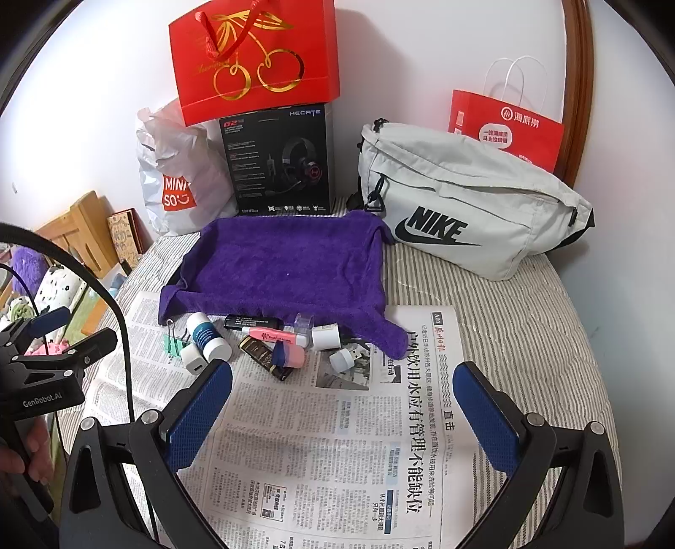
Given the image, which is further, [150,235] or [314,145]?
[150,235]

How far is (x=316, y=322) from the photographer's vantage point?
0.318 meters

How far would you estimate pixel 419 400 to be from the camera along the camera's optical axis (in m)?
0.258

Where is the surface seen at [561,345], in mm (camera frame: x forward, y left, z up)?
(286, -335, -89)

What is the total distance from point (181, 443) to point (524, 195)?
0.428m

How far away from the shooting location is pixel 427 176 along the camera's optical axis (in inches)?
14.66

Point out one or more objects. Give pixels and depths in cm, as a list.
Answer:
- bottle (207,333): 28.9 cm
- newspaper (337,443): 22.6 cm
- tray (287,262): 42.2 cm

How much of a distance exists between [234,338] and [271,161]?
1.100ft

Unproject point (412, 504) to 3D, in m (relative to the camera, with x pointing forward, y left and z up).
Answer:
(0.178, -0.067, -0.209)

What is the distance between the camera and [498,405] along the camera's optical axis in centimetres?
7.1

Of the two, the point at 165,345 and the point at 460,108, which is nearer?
the point at 165,345

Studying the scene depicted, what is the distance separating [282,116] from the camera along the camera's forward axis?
382 mm

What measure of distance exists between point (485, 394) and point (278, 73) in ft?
1.584

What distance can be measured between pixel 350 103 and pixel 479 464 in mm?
625

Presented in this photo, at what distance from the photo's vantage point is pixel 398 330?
295 mm

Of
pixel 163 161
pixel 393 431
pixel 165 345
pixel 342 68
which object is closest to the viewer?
pixel 393 431

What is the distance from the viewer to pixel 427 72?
1.212 feet

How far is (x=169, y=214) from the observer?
45.5cm
